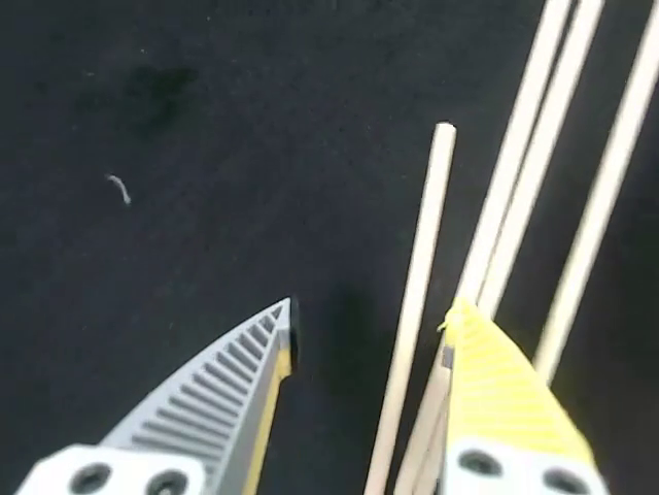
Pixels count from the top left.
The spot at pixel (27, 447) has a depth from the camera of 15 centimeters.
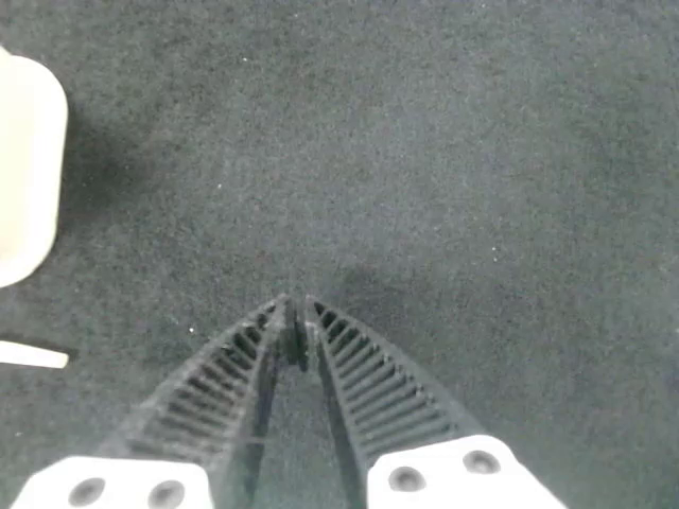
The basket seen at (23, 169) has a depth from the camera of 14 centimeters.
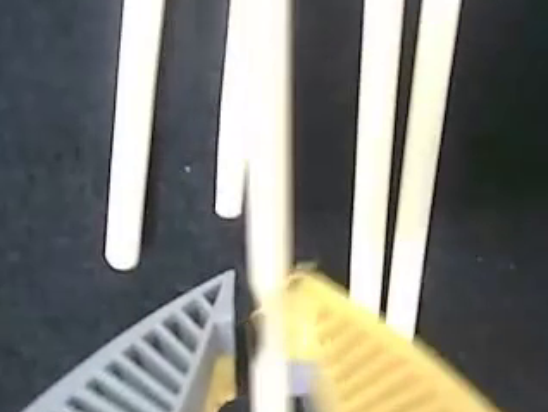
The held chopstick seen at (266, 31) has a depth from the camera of 12 centimeters.
